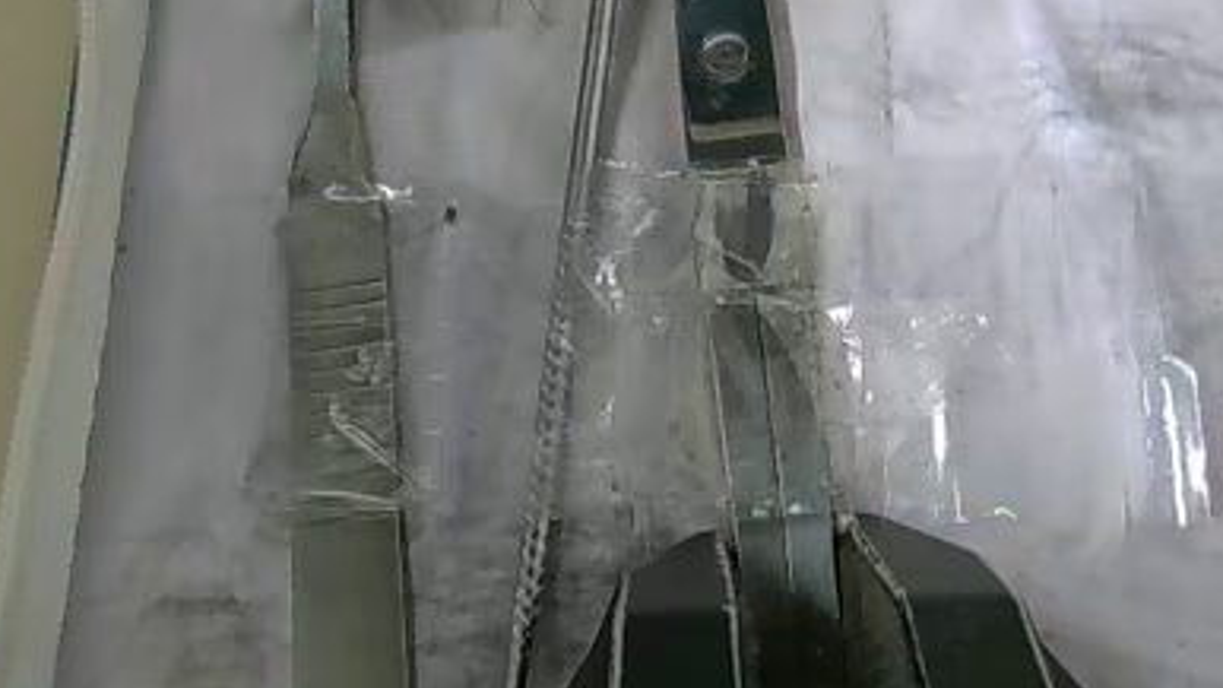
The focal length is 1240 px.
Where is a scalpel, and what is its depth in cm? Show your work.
Location: (346, 524)
Opposite edges: (291, 584), (405, 580)
Apparent size = √((405 − 291)² + (584 − 580)²) = 114 px
Physical size ≈ 1.1 cm
Distance from the camera = focal length × physical size / apparent size = 1240 × 1.1 / 114 = 12.0 cm
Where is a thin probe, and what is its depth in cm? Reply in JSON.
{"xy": [562, 334], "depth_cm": 11.6}
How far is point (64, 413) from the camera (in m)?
0.116
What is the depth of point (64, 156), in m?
0.124
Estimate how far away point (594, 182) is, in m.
0.119
